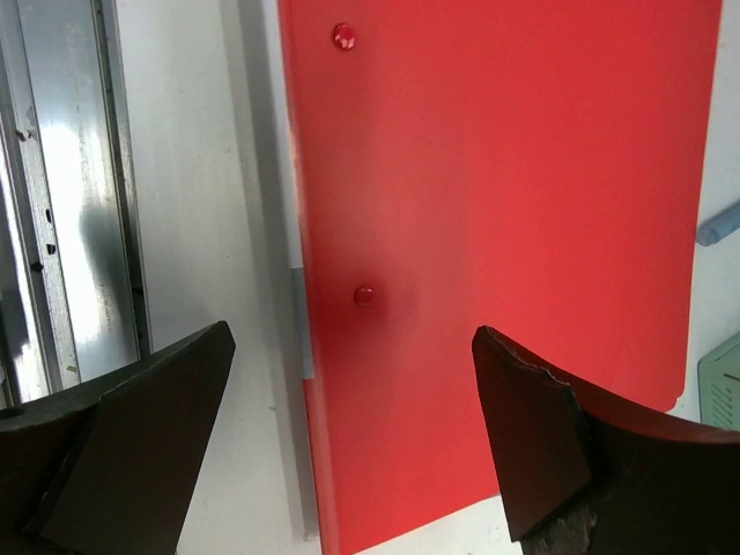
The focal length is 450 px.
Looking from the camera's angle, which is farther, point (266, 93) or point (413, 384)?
point (413, 384)

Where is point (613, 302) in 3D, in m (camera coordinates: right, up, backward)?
(0.125, -0.009, -0.231)

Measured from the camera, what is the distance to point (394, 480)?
7.72 inches

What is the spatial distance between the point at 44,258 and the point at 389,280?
4.46 inches

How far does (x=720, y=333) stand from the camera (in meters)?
0.30

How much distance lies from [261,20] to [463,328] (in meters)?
0.14

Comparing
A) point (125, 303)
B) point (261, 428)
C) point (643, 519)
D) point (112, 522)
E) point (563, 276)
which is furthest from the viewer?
point (563, 276)

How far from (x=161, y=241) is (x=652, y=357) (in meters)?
0.26

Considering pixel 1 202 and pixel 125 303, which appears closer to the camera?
pixel 1 202

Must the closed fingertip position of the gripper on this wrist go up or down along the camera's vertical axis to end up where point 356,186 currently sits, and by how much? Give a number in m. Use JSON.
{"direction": "up", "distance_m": 0.050}

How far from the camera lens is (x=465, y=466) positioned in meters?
0.21

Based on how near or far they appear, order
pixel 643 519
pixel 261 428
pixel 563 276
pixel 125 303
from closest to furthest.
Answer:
pixel 643 519, pixel 125 303, pixel 261 428, pixel 563 276

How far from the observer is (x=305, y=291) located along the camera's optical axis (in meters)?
0.16

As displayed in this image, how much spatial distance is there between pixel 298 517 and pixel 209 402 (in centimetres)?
9.4

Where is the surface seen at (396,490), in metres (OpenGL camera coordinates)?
(0.011, -0.090, -0.197)

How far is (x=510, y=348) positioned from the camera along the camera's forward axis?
0.391ft

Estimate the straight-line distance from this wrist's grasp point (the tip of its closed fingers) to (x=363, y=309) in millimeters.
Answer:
20

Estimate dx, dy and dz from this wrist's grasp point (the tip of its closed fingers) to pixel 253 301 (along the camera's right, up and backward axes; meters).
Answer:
(-0.037, 0.010, -0.018)

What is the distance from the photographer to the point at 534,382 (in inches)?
3.77

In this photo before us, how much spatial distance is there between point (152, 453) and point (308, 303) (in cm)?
7.3

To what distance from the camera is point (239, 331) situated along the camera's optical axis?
16.8cm

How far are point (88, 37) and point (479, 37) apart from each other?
130 millimetres

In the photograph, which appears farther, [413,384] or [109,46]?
[413,384]

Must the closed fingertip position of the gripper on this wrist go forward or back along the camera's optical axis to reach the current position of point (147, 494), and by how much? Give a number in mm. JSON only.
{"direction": "back", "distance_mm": 54}

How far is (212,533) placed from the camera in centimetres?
18.1

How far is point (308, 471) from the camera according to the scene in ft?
0.63

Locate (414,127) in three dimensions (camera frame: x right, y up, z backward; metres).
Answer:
(0.016, 0.056, -0.161)
